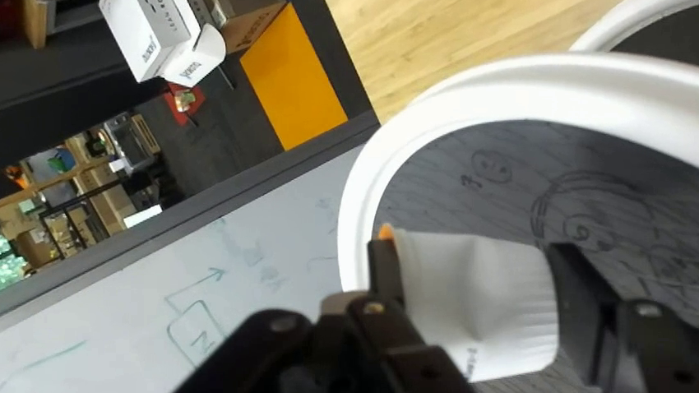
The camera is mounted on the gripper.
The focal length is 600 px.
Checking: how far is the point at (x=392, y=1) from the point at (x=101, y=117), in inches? 107.4 inches
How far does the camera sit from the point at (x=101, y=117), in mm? 2919 millimeters
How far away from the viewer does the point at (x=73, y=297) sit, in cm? 86.1 centimeters
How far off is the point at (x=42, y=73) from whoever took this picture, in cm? 226.3 centimeters
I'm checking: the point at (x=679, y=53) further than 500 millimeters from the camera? no
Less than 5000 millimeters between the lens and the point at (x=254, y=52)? yes
